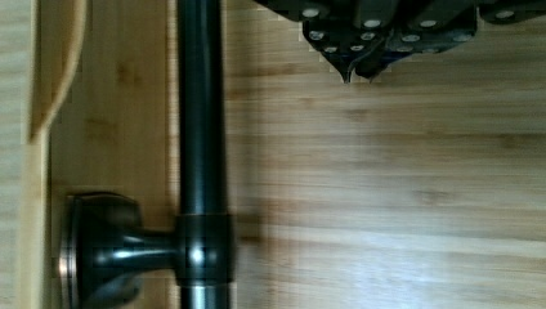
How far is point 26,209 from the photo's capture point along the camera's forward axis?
155 millimetres

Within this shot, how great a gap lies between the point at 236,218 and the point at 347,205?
2.52 inches

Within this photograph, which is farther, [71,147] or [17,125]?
[17,125]

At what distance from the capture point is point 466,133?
0.203 m

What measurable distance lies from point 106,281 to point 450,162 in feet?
0.558

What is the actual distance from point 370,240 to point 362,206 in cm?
1.8

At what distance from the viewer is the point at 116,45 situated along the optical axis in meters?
0.209

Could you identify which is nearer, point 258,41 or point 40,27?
point 40,27

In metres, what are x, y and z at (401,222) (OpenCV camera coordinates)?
(0.063, 0.037, 0.205)

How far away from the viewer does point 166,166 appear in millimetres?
241

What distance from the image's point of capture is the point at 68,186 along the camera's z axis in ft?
0.546

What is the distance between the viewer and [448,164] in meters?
0.203

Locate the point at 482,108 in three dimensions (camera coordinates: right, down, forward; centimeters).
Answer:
(10.4, -2.1, 20.3)

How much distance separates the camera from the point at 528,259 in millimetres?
187

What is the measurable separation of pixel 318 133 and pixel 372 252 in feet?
0.231

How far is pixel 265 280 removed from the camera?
0.722 feet

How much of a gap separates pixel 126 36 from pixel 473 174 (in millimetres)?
196

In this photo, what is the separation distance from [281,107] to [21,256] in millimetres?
144

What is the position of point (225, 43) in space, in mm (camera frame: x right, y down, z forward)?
(-33, -67, 249)

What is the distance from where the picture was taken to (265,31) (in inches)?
9.55
